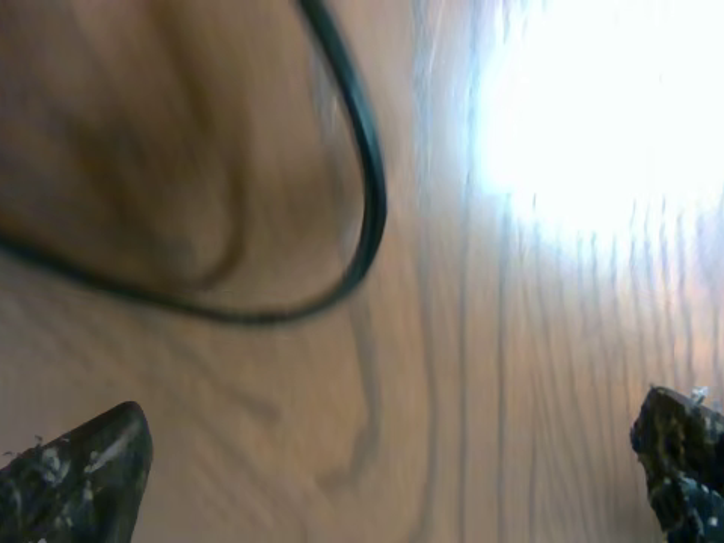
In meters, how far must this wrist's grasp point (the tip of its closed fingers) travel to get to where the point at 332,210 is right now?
0.074

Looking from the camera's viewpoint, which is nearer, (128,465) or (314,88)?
(128,465)

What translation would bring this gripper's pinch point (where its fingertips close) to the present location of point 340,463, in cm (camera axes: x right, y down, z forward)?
(-1.3, 4.7, 11.4)

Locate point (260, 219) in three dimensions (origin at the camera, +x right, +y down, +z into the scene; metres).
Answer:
(-0.030, -0.015, 0.146)

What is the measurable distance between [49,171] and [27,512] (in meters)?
0.097

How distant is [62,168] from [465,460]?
0.615 feet

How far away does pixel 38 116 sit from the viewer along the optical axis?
0.126m

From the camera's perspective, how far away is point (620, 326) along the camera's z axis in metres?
0.182

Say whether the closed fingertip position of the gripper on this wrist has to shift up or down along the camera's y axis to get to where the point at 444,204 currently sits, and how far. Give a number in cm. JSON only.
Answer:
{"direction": "up", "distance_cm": 5.5}

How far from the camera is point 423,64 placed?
12.6cm

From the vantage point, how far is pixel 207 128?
5.15 inches

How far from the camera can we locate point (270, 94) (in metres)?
0.128

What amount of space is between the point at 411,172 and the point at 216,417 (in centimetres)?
11.8

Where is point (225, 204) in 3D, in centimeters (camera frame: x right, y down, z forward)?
(-3.9, -1.9, 14.2)

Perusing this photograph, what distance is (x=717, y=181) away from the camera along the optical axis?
0.499 ft

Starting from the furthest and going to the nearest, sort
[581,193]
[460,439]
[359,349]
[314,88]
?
[460,439]
[359,349]
[581,193]
[314,88]

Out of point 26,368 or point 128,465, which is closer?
point 128,465

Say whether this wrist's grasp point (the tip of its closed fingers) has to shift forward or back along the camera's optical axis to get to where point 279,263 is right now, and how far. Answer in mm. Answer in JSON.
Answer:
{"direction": "forward", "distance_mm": 59}

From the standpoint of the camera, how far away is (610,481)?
235 mm

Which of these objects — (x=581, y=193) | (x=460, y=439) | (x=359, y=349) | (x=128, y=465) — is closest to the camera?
(x=128, y=465)

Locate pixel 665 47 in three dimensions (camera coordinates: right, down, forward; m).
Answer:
(0.083, -0.061, 0.129)

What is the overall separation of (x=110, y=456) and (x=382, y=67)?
0.106 m

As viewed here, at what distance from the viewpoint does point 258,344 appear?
0.171 meters

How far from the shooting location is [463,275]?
163 millimetres

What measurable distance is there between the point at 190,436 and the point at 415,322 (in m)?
0.099

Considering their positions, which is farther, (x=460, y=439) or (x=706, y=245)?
(x=460, y=439)

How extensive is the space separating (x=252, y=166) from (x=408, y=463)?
14.5 cm
